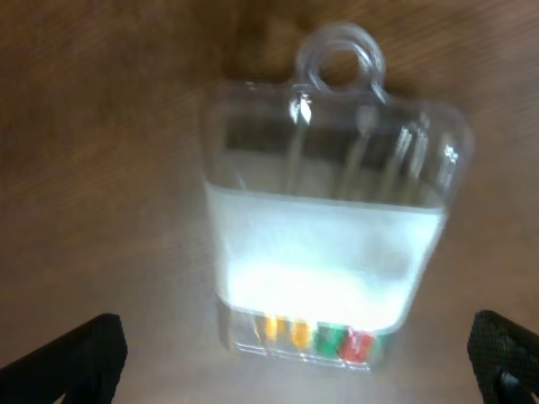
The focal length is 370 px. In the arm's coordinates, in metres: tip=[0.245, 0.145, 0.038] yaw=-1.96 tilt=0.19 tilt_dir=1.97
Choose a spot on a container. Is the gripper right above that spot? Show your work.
Container: pixel (335, 162)
Spot straight below the gripper: (306, 272)
Gap right in the picture ≈ 0.005 m
Gap up in the picture ≈ 0.024 m
Picture right, in the arm's axes = (cos(yaw), sin(yaw)) = (cos(-1.96), sin(-1.96)) = (-0.379, -0.925)
Picture up, in the arm's axes = (-sin(yaw), cos(yaw)) = (0.925, -0.379)
Move = gap right · picture right + gap up · picture up = 0.005 · (-0.379, -0.925) + 0.024 · (0.925, -0.379) = (0.020, -0.014) m
Target = tip + move = (0.245, 0.145) + (0.020, -0.014) = (0.265, 0.131) m
Distance to move = √(0.020² + (-0.014)²) = 0.024 m
Lined up (within 0.02 m)? 0.024 ≥ 0.02, so no
